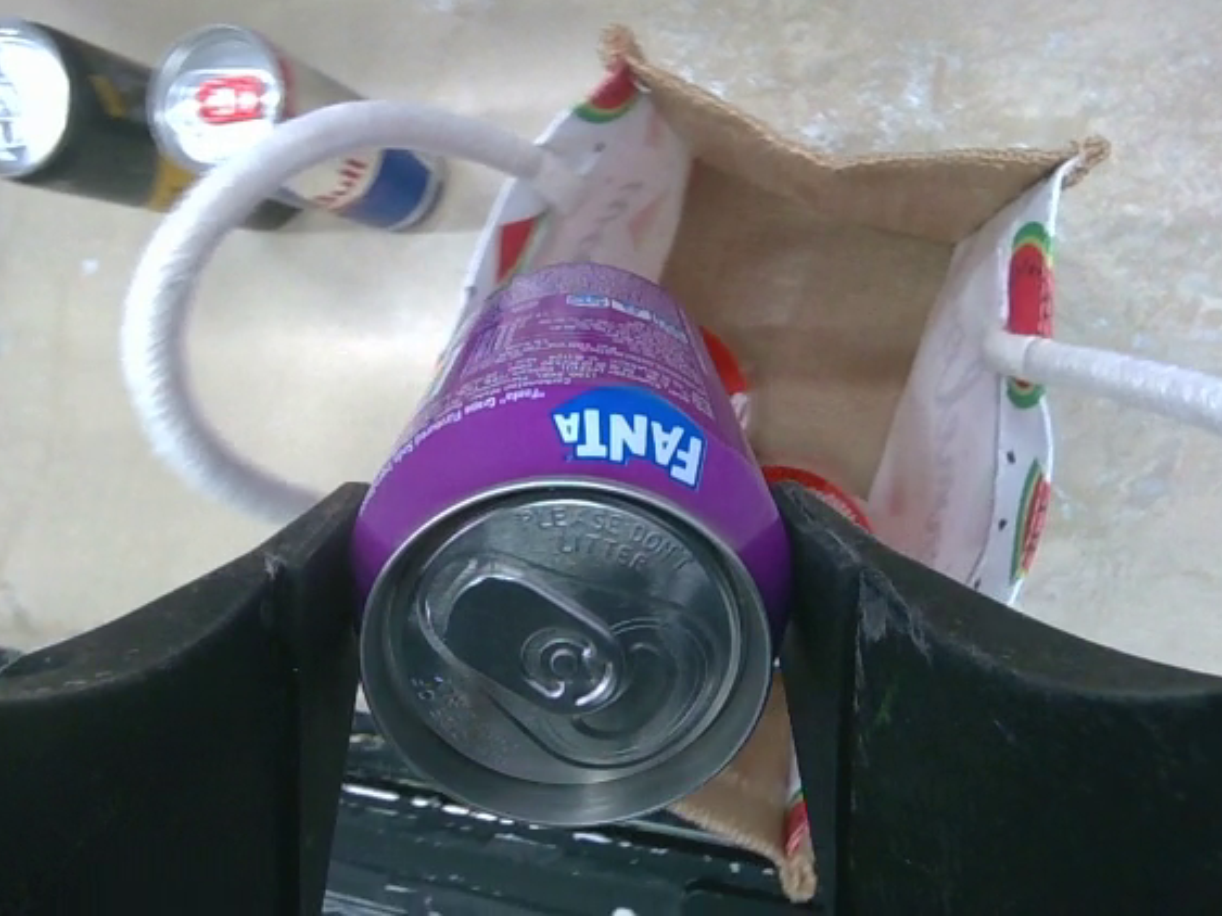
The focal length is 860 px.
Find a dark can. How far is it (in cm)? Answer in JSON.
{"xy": [51, 103], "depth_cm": 29.1}
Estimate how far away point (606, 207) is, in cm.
28.2
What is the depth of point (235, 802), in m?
0.081
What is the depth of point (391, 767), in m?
0.433
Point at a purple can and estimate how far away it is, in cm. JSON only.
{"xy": [571, 558], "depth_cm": 10.7}
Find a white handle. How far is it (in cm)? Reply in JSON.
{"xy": [344, 129], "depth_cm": 17.4}
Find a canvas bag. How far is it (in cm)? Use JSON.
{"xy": [895, 270], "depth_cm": 35.3}
